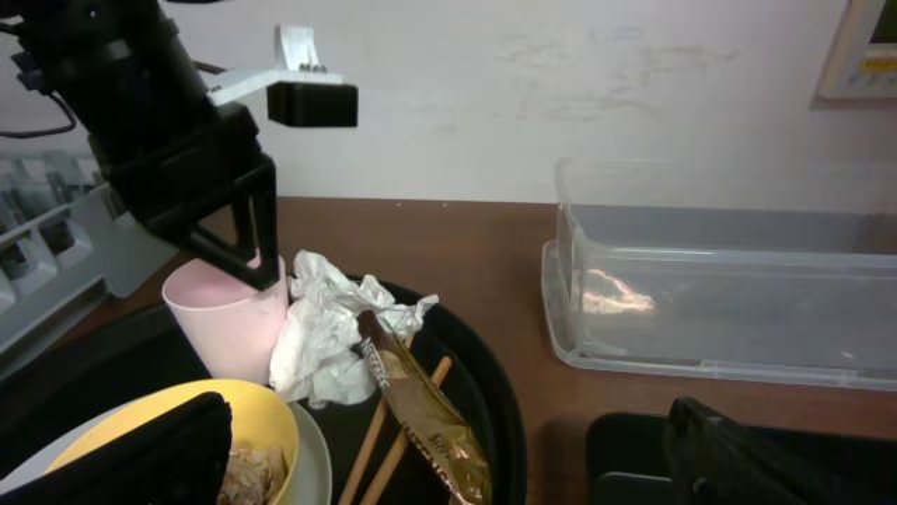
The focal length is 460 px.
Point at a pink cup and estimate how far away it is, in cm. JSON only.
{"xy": [231, 316], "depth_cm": 28.0}
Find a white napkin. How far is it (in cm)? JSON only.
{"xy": [318, 371], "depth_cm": 31.2}
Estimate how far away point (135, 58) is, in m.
0.19
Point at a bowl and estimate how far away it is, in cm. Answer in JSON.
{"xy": [262, 425], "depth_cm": 25.7}
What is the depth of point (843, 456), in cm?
23.5
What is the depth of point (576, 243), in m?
0.30
